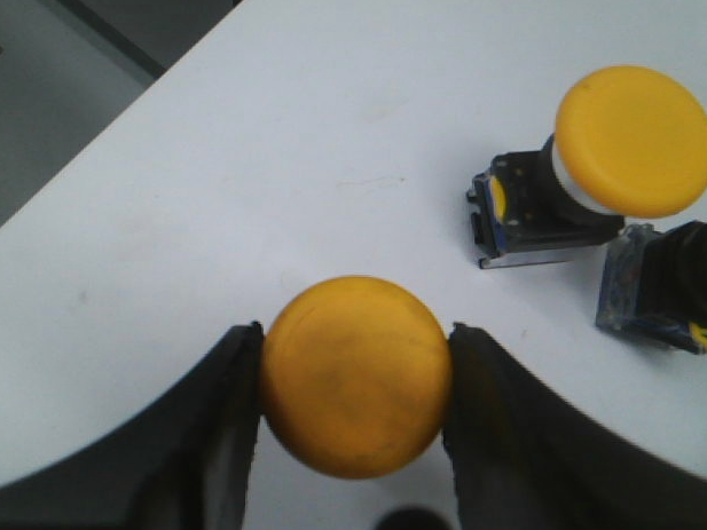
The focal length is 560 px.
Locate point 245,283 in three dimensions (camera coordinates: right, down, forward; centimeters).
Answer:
(-3.6, 0.6, 18.6)

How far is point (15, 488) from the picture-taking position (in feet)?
0.220

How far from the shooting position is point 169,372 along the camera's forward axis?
0.177 m

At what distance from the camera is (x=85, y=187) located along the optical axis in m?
0.187

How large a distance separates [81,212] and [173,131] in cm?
4.1

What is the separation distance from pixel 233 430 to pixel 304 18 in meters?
0.168

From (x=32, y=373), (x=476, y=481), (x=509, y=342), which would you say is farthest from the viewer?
(x=509, y=342)

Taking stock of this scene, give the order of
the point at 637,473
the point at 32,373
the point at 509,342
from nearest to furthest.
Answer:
the point at 637,473 < the point at 32,373 < the point at 509,342

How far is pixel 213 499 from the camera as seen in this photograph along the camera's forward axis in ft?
0.282

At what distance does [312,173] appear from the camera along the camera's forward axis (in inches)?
7.79

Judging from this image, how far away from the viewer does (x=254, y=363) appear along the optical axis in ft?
0.373

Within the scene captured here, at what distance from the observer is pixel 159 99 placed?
0.647 feet

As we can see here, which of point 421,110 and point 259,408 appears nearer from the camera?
point 259,408

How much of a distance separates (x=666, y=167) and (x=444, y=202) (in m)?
0.083

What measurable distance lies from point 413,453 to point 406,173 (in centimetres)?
11.5

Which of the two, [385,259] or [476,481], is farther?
[385,259]

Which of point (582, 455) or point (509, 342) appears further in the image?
point (509, 342)

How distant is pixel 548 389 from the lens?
0.097m

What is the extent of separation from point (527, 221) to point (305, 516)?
0.359 feet

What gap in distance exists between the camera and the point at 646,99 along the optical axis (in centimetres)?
13.2

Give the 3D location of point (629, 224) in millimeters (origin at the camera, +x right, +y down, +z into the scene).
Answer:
(102, -15, 209)

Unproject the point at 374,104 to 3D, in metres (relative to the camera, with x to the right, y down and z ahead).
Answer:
(0.008, -0.060, 0.207)

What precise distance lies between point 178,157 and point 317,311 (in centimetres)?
10.6
